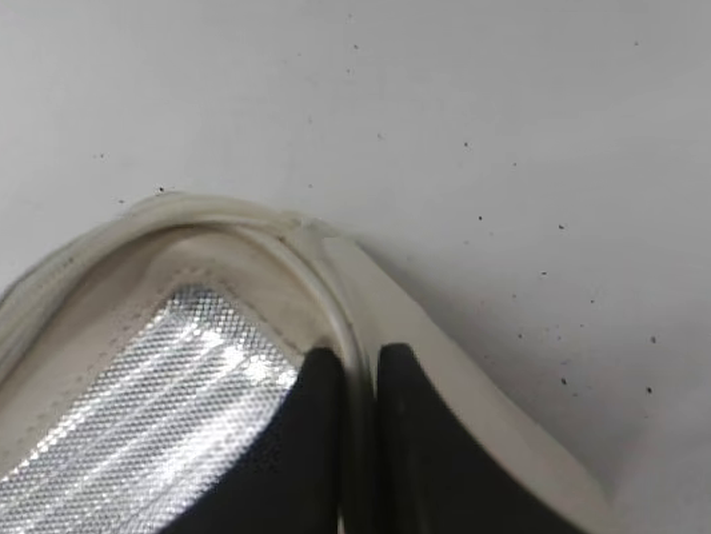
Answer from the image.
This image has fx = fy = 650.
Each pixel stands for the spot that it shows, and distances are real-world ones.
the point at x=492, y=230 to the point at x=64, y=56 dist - 0.23 m.
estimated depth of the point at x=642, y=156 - 0.28 m.
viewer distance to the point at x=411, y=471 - 0.08 m.
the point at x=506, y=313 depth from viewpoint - 0.28 m.
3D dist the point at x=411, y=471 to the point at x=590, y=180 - 0.23 m.
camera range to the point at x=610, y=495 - 0.27 m.
